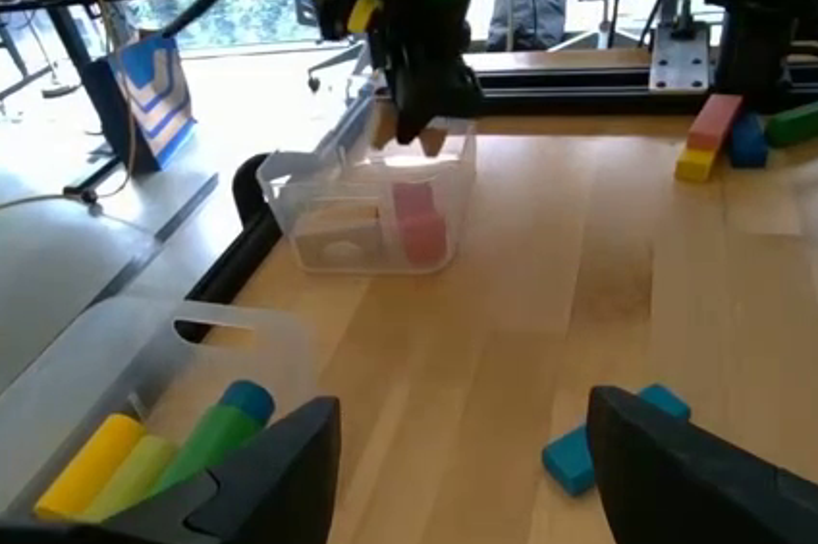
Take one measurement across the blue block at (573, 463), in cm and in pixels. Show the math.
Physical size ≈ 2.7 cm
Edge pixels: (559, 438), (588, 488)
Apparent size = √((588 - 559)² + (488 - 438)²) = 58 px
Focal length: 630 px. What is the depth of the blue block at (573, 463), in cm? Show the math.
Distance = focal length × physical size / apparent size = 630 × 2.7 / 58 = 29.3 cm
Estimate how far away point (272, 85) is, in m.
3.30
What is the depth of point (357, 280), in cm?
46.0
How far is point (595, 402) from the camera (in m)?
0.10
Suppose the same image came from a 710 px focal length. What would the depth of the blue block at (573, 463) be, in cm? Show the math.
Distance = focal length × physical size / apparent size = 710 × 2.7 / 58 = 33.1 cm
